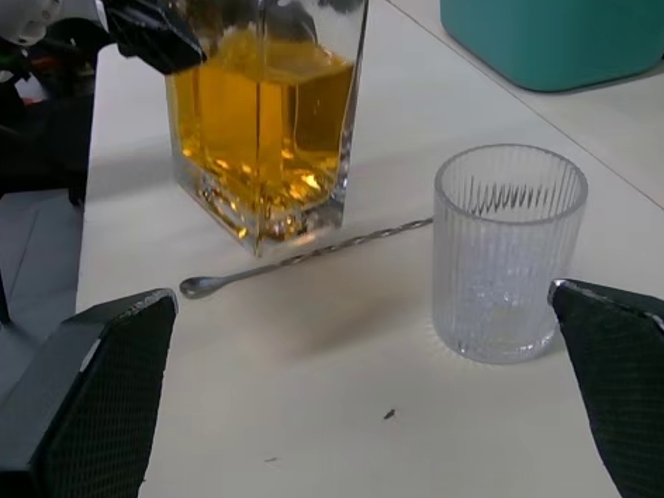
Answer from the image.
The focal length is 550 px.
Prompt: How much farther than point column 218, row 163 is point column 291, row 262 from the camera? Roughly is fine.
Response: about 8 cm

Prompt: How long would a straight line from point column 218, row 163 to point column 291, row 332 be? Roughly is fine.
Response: about 10 cm

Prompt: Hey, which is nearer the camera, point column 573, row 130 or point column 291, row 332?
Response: point column 291, row 332

